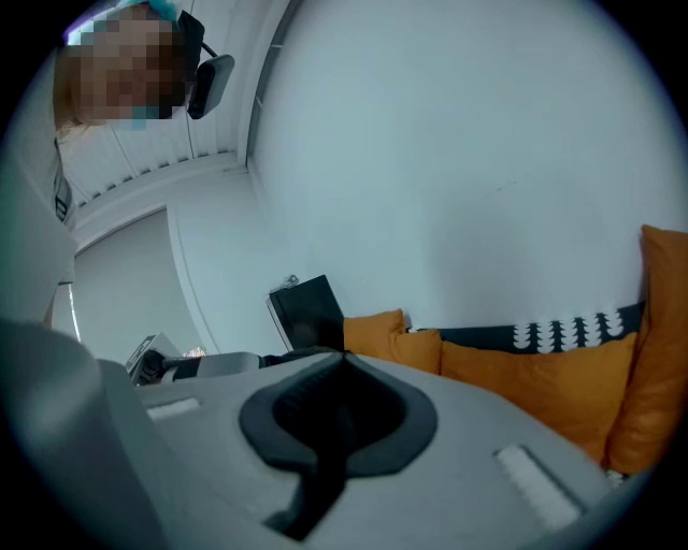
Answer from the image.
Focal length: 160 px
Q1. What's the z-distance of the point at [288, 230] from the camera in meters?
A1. 1.38 m

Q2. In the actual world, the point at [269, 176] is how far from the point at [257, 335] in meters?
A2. 1.57 m

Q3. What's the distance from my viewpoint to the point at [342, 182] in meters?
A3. 0.74 m

